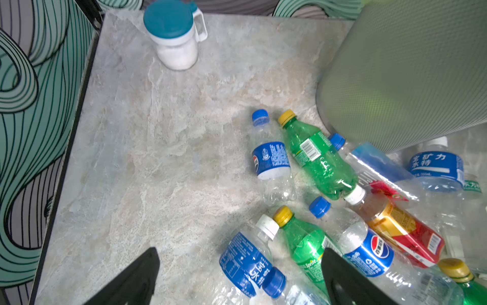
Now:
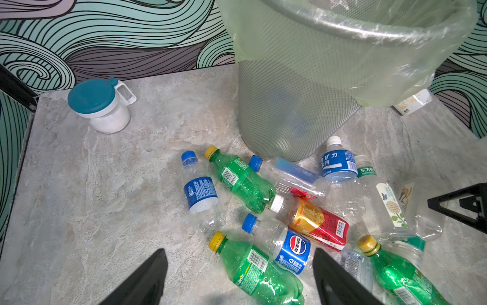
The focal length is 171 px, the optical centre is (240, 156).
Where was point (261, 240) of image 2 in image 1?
[331, 228]
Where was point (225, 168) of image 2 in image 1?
[306, 139]
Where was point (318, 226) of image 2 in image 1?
[407, 233]
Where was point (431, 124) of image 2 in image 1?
out of view
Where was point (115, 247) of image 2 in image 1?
[173, 191]
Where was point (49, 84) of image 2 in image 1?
[116, 1]
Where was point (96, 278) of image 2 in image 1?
[153, 216]
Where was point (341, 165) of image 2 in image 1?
[448, 171]
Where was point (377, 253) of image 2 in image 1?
[467, 283]
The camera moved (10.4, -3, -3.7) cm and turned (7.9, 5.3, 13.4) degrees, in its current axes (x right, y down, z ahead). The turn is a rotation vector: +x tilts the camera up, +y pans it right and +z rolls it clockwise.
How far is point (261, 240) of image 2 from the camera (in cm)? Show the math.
Same point in image 1: (331, 228)
Lens distortion: small, but non-square pixels can throw off triangulation
Depth: about 29.0 cm
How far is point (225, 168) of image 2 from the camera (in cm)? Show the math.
Same point in image 1: (306, 139)
Lens distortion: small
Without the rotation = (306, 139) rotated by (-7.9, -5.3, -13.4) degrees = (285, 150)
Shift in x = 285 - 225 = 60 px
Pixels from centre = 285 - 240 = 45 px
Depth = (focal length * move right - pixels from centre * move ahead) / shift = (171 * 10.4 - 45 * (-3.7)) / 60 = (1778.4 - (-166.5)) / 60 = 1944.9 / 60 = 32.4 cm
